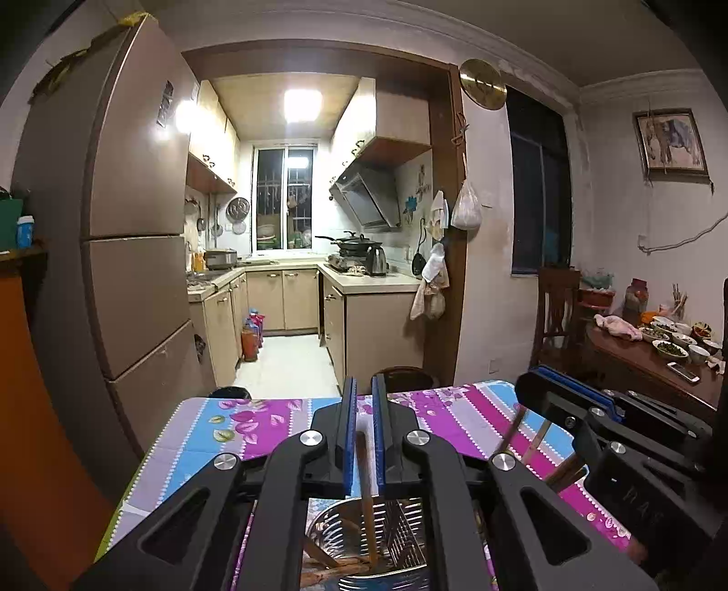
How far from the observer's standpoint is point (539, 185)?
4.912ft

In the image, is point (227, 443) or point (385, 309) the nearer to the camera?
point (227, 443)

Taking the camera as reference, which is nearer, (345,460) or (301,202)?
(345,460)

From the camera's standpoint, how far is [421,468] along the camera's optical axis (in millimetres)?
68

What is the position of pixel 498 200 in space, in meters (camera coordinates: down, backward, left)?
(-0.607, -1.334, -0.749)

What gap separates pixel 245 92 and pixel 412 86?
1.341 meters

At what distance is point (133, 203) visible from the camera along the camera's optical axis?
1.784 feet

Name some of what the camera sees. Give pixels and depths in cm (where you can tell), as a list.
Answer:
- brown chopstick [366,491]
- table [205,437]: 40.7 cm
- metal holder [364,546]

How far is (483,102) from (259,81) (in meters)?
1.601

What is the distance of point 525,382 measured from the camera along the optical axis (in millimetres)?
123

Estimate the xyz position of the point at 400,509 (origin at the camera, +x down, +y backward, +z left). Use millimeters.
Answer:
(164, -187, -31)

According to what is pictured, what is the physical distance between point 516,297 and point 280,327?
2.336m

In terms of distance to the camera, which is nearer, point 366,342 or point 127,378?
point 127,378

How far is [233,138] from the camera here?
89.70 inches

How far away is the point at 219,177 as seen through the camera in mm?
2026

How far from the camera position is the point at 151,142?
554 millimetres

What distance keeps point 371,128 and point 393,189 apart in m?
0.706

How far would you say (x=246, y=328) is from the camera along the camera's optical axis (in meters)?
2.397
